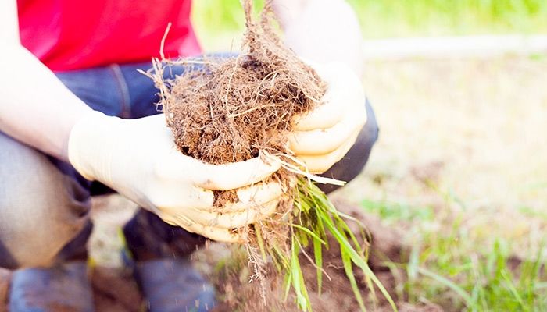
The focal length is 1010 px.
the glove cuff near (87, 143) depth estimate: 1070 mm
